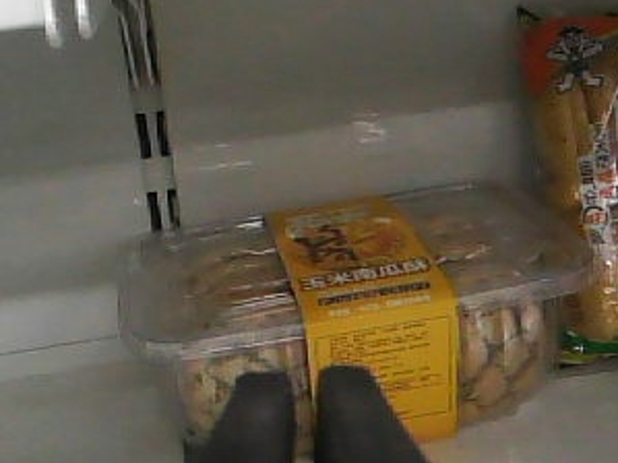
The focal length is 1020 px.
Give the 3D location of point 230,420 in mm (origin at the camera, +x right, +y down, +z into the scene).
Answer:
(-8, 19, 103)

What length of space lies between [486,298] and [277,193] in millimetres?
172

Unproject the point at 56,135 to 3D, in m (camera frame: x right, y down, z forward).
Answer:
(-0.146, -0.056, 0.589)

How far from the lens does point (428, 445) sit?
524 mm

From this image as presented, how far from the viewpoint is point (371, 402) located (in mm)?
107

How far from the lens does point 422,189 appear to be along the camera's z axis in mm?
626

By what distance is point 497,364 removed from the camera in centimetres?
51.6

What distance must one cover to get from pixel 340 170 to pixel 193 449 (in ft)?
0.62

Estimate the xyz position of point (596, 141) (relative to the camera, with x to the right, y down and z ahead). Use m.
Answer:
(0.160, -0.050, 0.574)

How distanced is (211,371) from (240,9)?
209mm

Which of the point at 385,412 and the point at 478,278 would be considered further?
the point at 478,278

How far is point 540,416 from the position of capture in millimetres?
539

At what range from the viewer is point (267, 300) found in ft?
1.65

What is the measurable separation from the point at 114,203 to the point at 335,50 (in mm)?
160

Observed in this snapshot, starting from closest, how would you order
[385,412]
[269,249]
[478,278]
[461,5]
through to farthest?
[385,412] → [478,278] → [269,249] → [461,5]

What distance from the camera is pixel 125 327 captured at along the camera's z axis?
495 mm

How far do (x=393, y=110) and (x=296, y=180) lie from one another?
0.07 metres

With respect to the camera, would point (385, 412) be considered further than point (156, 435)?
No

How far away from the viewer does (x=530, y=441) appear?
1.707ft

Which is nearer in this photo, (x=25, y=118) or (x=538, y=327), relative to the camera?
(x=538, y=327)

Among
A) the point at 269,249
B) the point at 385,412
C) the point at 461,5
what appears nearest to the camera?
the point at 385,412

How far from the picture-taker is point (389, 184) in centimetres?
62.6

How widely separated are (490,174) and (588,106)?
8.1 cm
